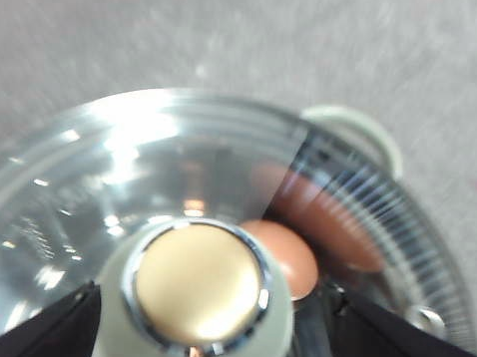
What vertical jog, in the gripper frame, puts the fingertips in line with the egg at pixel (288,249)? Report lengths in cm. Down by 4.8 cm.
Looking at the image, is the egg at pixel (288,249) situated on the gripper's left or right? Right.
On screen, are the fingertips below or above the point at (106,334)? Above.
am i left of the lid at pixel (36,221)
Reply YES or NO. NO.
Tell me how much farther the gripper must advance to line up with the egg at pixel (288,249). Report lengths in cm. About 12.6 cm.
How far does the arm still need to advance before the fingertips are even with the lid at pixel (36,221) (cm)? About 9.9 cm.
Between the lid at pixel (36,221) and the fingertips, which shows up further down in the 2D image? The fingertips.
